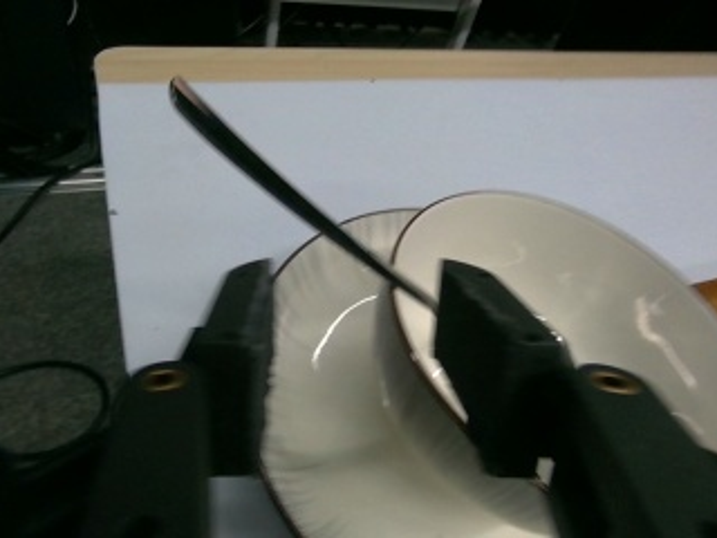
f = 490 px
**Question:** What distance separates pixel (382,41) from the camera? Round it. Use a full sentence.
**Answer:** Pixel (382,41) sits 1.96 metres from the camera.

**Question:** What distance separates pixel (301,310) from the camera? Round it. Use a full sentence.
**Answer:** Pixel (301,310) sits 0.20 metres from the camera.

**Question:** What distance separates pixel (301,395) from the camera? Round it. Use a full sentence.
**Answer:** Pixel (301,395) sits 0.18 metres from the camera.

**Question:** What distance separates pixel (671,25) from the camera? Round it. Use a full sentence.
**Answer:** Pixel (671,25) sits 1.28 metres from the camera.

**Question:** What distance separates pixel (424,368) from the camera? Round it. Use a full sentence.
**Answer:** Pixel (424,368) sits 0.12 metres from the camera.

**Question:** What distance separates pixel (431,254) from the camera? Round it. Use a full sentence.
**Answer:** Pixel (431,254) sits 0.17 metres from the camera.

